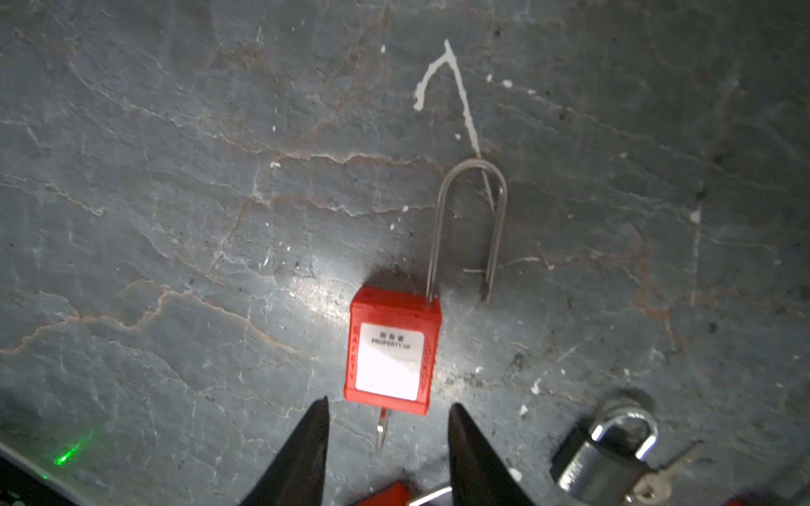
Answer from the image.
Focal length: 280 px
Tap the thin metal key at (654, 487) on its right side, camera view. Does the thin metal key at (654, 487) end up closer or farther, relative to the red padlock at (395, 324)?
Closer.
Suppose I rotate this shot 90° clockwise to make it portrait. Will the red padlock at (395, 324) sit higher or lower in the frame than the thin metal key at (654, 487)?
Higher.
